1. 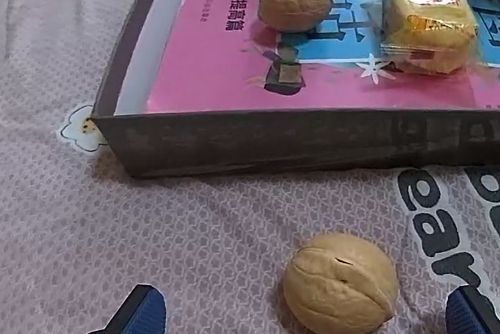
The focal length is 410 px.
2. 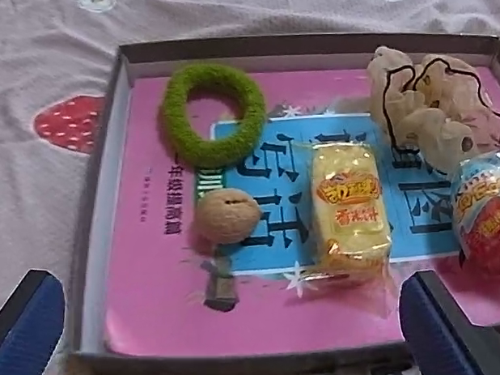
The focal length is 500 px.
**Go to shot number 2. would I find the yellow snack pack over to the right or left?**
right

